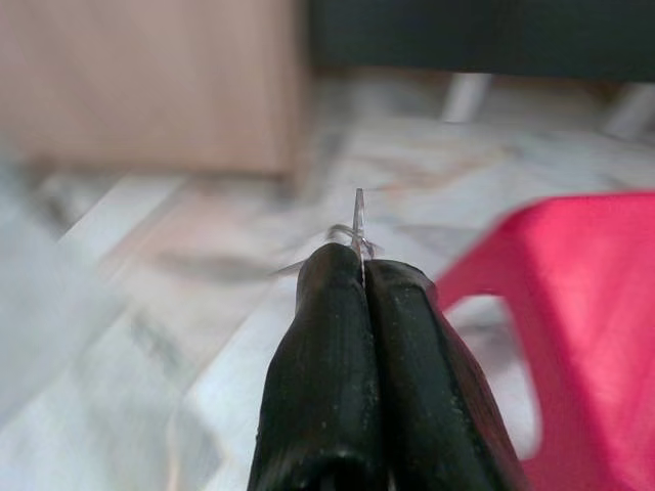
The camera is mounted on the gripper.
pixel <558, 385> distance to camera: 31.4 centimeters
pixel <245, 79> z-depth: 61.3 centimeters
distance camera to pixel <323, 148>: 93.6 centimeters
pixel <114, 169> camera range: 81.2 centimeters
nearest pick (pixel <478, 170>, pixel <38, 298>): pixel <38, 298>
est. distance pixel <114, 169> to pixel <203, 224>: 20.0 centimeters
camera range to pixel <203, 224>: 84.1 centimeters
